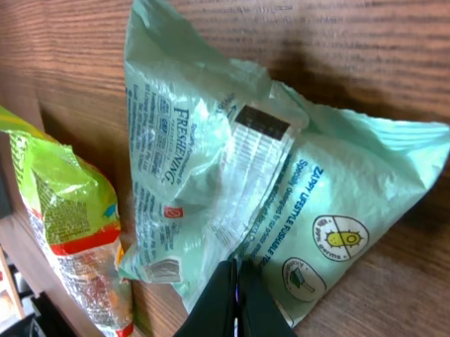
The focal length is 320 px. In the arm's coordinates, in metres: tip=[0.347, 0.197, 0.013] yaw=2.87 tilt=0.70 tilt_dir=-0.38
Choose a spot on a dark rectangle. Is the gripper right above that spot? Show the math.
Dark rectangle: pixel (254, 119)
Spot straight below the gripper: (285, 236)
Gap right in the picture ≈ 0.010 m (as if seen from straight overhead; perspective puts the point's pixel left of the landing spot)
Gap up in the picture ≈ 0.050 m
Picture right, in the arm's axes = (cos(yaw), sin(yaw)) = (cos(2.87), sin(2.87)) = (-0.963, 0.268)
Picture up, in the arm's axes = (-sin(yaw), cos(yaw)) = (-0.268, -0.963)
Move = gap right * picture right + gap up * picture up = 0.010 * (-0.963, 0.268) + 0.050 * (-0.268, -0.963) = (-0.023, -0.045) m
New position = tip + move = (0.347, 0.197) + (-0.023, -0.045) = (0.324, 0.152) m
Length of the move = sqrt((-0.023)^2 + (-0.045)^2) = 0.051 m
Lined up (within 0.02 m)? 0.051 >= 0.02, so no
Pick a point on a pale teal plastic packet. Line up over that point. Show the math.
Pale teal plastic packet: pixel (278, 179)
Spot straight below the gripper: (285, 236)
Gap right in the picture ≈ 0.015 m (as if seen from straight overhead; perspective puts the point's pixel left of the landing spot)
Gap up in the picture ≈ 0.038 m
Picture right, in the arm's axes = (cos(yaw), sin(yaw)) = (cos(2.87), sin(2.87)) = (-0.963, 0.268)
Picture up, in the arm's axes = (-sin(yaw), cos(yaw)) = (-0.268, -0.963)
Move = gap right * picture right + gap up * picture up = 0.015 * (-0.963, 0.268) + 0.038 * (-0.268, -0.963) = (-0.025, -0.033) m
New position = tip + move = (0.347, 0.197) + (-0.025, -0.033) = (0.322, 0.164) m
Length of the move = sqrt((-0.025)^2 + (-0.033)^2) = 0.041 m
Lined up already (within 0.02 m)? 0.041 >= 0.02, so no
